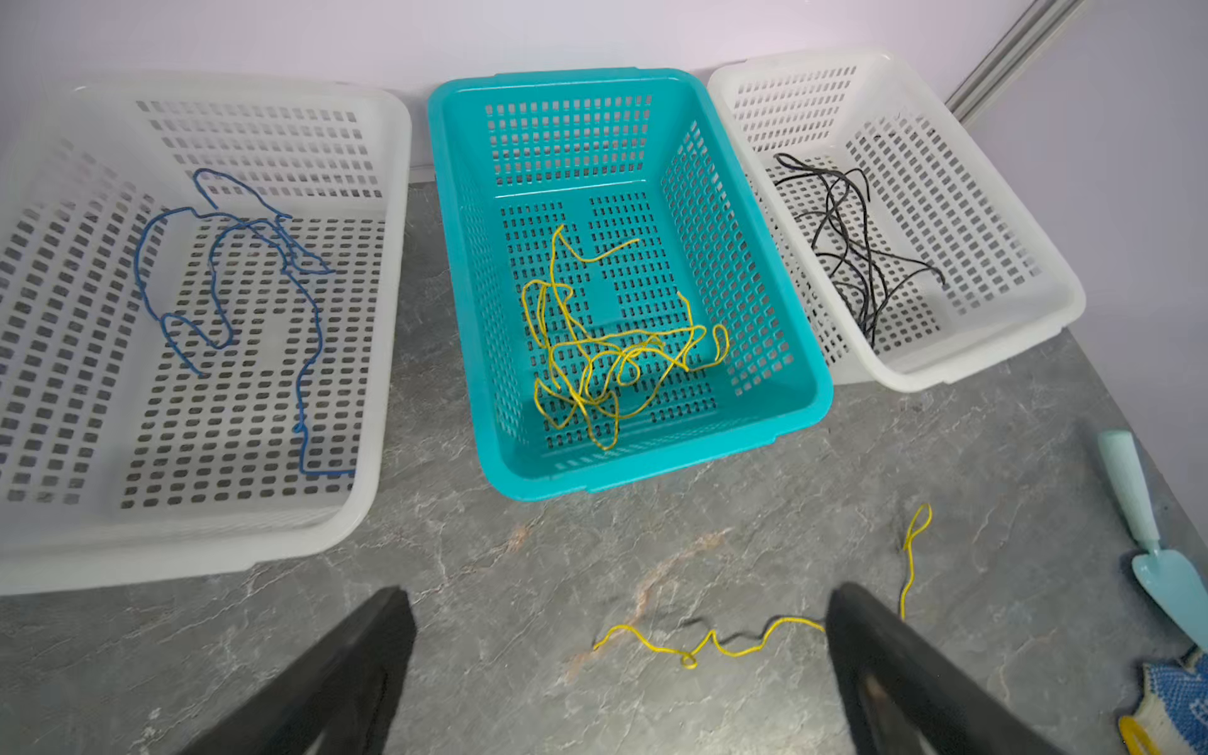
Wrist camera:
For a two-finger grasp, how wide is the teal basket at pixel x=601, y=153? approximately 10.2 inches
The teal basket at pixel x=601, y=153 is how far from the camera? approximately 18.1 inches
From where this photo was taken, how far away is the white plastic basket at pixel x=153, y=483? approximately 12.8 inches
